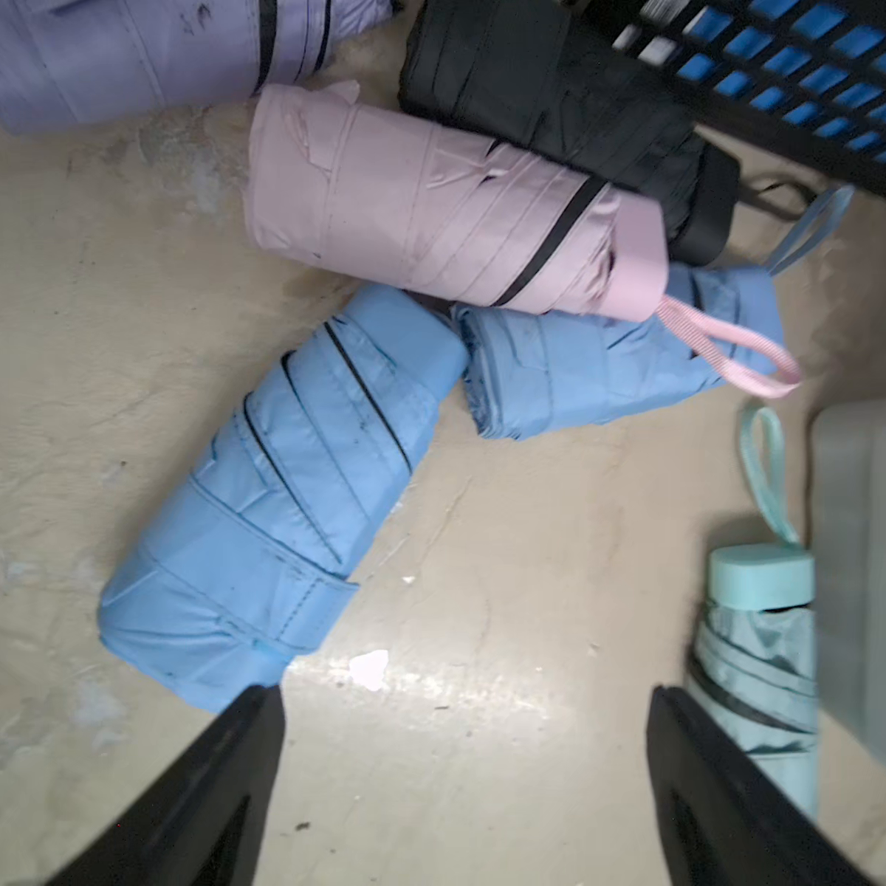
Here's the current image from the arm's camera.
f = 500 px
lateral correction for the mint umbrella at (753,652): right
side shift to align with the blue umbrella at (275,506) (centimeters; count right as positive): -6.8
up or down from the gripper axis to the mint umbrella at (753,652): down
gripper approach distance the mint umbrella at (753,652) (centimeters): 11.5
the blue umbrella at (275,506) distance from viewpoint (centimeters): 17.3
